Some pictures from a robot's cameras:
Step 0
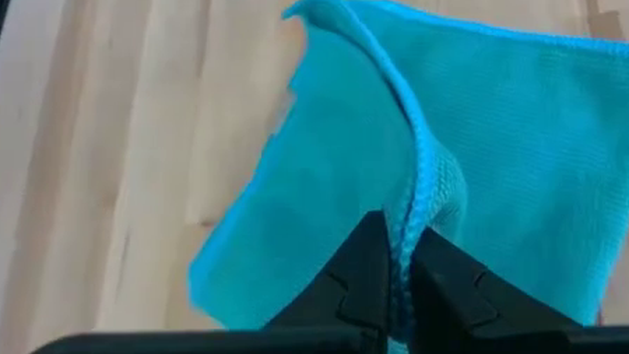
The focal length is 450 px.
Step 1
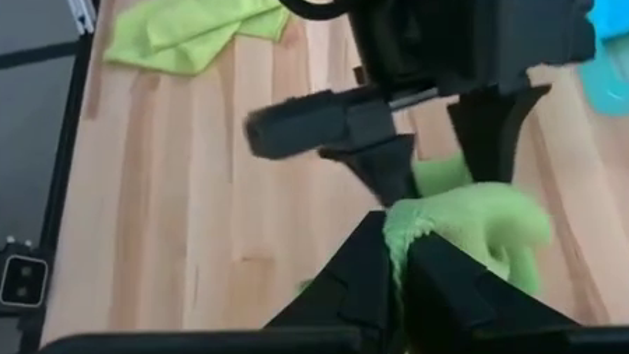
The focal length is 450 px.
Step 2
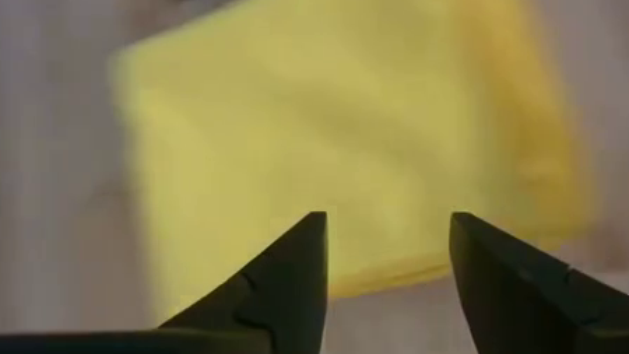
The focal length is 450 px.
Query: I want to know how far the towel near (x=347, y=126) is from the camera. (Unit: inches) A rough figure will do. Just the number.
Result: 8
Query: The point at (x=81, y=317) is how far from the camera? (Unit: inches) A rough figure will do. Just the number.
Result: 10
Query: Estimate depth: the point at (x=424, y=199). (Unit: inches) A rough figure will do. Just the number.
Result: 7
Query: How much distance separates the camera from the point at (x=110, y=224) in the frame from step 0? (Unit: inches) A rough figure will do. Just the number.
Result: 10
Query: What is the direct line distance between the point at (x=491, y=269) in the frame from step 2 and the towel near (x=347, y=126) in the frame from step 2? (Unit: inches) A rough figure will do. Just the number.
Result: 5
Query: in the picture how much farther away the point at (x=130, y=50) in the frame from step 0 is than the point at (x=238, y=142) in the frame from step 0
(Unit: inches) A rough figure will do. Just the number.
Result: 2
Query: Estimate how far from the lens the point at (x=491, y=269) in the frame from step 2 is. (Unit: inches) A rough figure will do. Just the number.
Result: 3
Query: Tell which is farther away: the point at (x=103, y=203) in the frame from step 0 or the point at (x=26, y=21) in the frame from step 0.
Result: point at (x=26, y=21) in the frame from step 0
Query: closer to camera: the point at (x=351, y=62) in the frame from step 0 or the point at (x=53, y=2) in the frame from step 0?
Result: point at (x=351, y=62) in the frame from step 0
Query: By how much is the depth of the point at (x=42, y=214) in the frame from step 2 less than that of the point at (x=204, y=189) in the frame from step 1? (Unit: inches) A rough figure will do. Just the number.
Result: 8
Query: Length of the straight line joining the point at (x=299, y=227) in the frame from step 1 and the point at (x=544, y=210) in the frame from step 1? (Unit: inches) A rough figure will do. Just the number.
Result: 9
